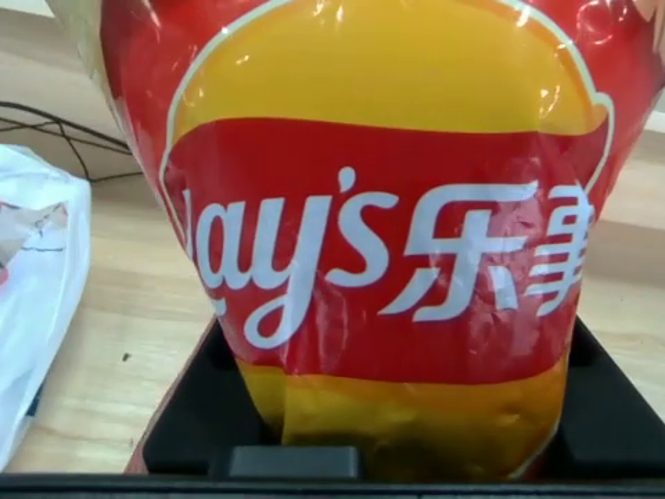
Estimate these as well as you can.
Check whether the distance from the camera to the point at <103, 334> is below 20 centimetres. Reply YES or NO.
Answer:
NO
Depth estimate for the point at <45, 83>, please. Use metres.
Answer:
I'd estimate 0.517 metres.
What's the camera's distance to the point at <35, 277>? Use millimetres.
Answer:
Maybe 300 millimetres.
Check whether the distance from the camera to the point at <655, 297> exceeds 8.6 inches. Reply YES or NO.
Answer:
YES
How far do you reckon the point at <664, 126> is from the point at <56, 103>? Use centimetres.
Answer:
About 64.8 centimetres apart.
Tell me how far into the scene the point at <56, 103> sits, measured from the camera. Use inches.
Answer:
Somewhere near 20.9 inches.
